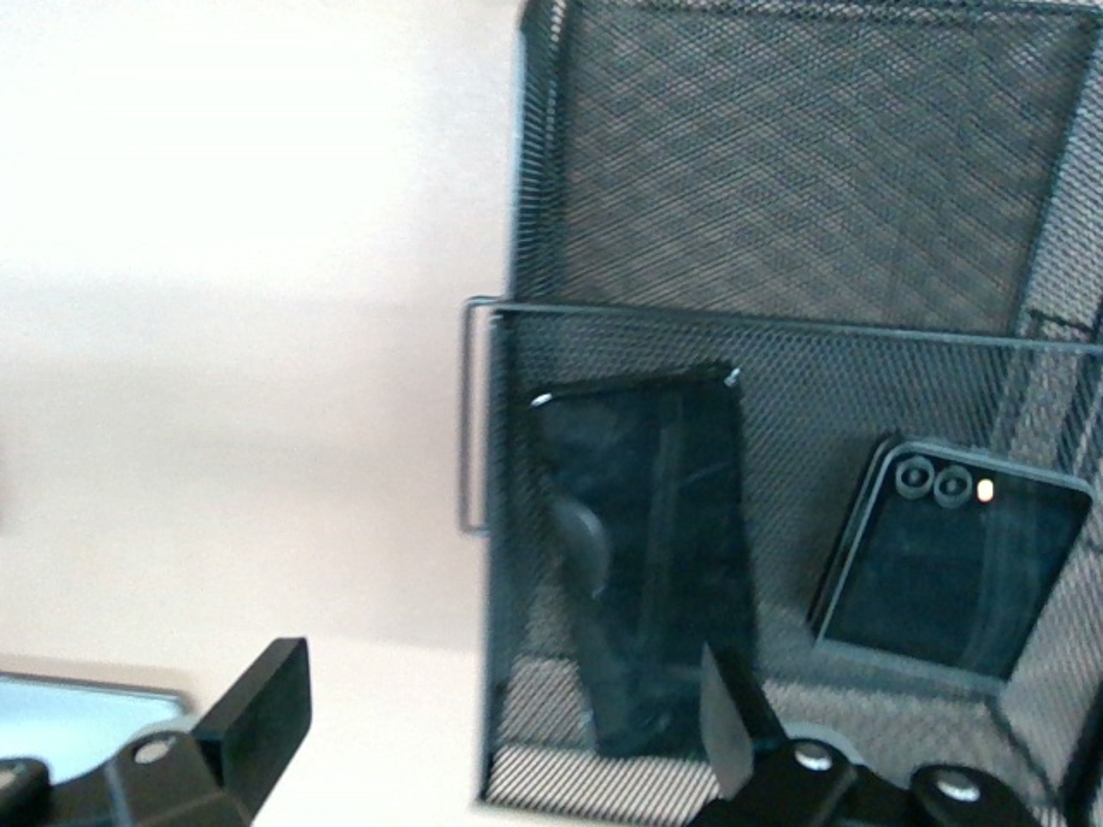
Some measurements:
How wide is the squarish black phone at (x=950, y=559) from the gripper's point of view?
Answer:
approx. 2.9 in
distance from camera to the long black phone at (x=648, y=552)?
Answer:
approx. 9.6 in
